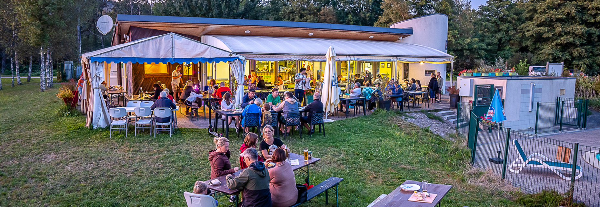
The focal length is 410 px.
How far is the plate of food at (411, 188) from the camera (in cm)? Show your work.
Edge pixels: (400, 187), (420, 187)
Real size ~ 23.0 cm
Size in the image = 420 - 400 = 20 px
Depth = focal length * real size / size in the image = 410 * 23.0 / 20 = 471.5 cm
